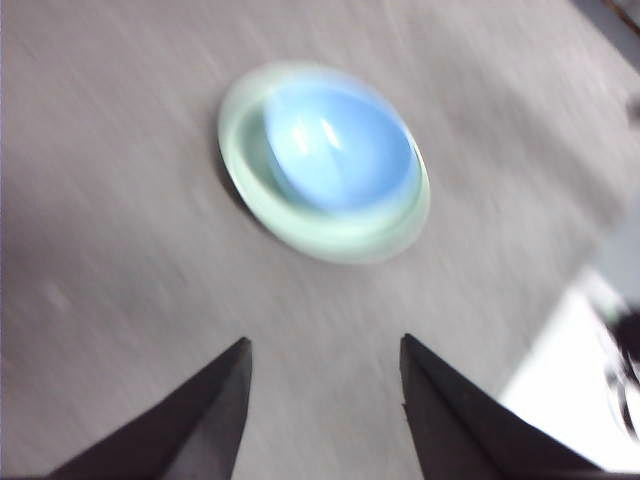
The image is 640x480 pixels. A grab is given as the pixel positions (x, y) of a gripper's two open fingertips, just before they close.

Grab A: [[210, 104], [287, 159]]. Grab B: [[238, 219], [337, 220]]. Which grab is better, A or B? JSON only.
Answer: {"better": "A", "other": "slips"}

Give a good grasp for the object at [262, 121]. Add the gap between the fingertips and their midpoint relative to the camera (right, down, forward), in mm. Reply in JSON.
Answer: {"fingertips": [[293, 255], [304, 178]], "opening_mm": 79, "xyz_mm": [-24, -22, 391]}

